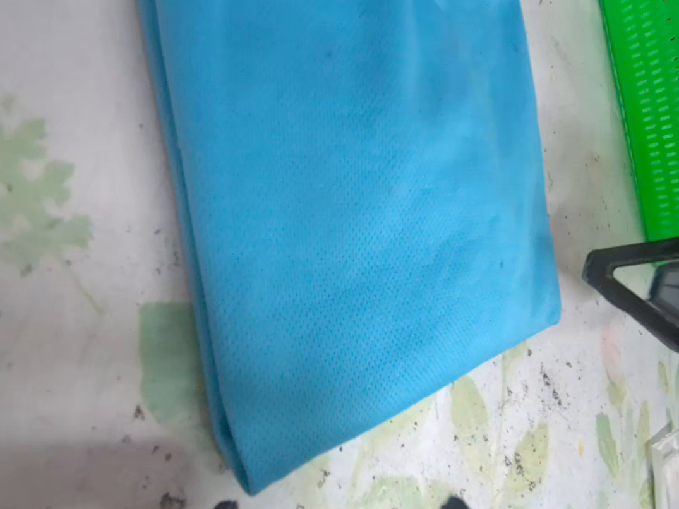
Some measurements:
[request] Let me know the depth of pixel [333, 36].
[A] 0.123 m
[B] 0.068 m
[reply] A
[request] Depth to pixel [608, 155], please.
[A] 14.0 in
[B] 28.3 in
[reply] A
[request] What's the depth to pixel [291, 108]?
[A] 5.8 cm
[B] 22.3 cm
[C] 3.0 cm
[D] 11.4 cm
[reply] D
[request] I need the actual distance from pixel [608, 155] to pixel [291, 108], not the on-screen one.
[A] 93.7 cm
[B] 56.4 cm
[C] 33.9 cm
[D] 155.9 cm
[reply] C
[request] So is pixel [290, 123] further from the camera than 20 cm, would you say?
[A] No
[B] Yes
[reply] A
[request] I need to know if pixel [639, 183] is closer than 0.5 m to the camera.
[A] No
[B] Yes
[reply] B
